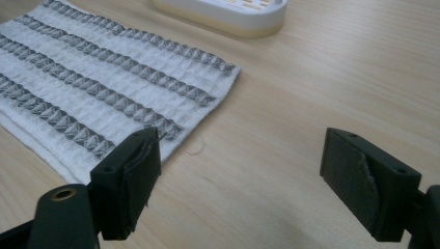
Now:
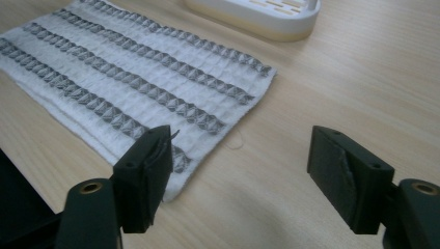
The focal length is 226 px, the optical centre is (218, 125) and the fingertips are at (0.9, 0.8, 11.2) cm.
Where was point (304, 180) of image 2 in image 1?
[266, 185]
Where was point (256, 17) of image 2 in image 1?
[222, 14]
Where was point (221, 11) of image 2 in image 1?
[187, 10]
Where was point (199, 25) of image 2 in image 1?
[166, 25]
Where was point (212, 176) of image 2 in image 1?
[168, 185]
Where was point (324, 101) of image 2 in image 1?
[292, 99]
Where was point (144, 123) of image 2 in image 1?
[99, 132]
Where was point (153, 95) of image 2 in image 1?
[110, 102]
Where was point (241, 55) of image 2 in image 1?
[203, 54]
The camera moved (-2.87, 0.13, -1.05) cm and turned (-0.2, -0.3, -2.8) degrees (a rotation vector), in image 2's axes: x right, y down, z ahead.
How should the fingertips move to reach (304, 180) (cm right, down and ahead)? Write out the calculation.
In image 1: (266, 185)
Lens distortion: small
With the camera's turn undone = (266, 185) rotated by (0.2, 0.3, 2.8) degrees = (264, 187)
Shift in x = 264 - 304 = -40 px
Pixels from centre = 264 - 218 = 46 px
Depth = (focal length * move right - pixels from centre * move ahead) / shift = (226 * (-2.87) - 46 * (-1.05)) / (-40) = (-648.62 - (-48.3)) / (-40) = -600.32 / (-40) = 15.0 cm
Right of the camera = (x - centre x) * depth / focal length = (304 - 218) * 15.0 / 226 = 5.7 cm
Down from the camera = (y - centre y) * depth / focal length = (180 - 125) * 15.0 / 226 = 3.7 cm
Offset = (right, down, depth) - fingertips = (5.7, 3.7, 15.0) - (0.9, 0.8, 11.2) = (4.8, 2.9, 3.8) cm
Between the fingers? no
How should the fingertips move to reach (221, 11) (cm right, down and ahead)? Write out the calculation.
In image 1: (187, 10)
Lens distortion: small
With the camera's turn undone = (187, 10) rotated by (0.2, 0.3, 2.8) degrees = (194, 8)
Shift in x = 194 - 221 = -27 px
Pixels from centre = 194 - 218 = -24 px
Depth = (focal length * move right - pixels from centre * move ahead) / shift = (226 * (-2.87) - (-24) * (-1.05)) / (-27) = (-648.62 - 25.2) / (-27) = -673.82 / (-27) = 25.0 cm
Right of the camera = (x - centre x) * depth / focal length = (221 - 218) * 25.0 / 226 = 0.3 cm
Down from the camera = (y - centre y) * depth / focal length = (11 - 125) * 25.0 / 226 = -12.6 cm
Offset = (right, down, depth) - fingertips = (0.3, -12.6, 25.0) - (0.9, 0.8, 11.2) = (-0.6, -13.4, 13.8) cm
Between the fingers? no
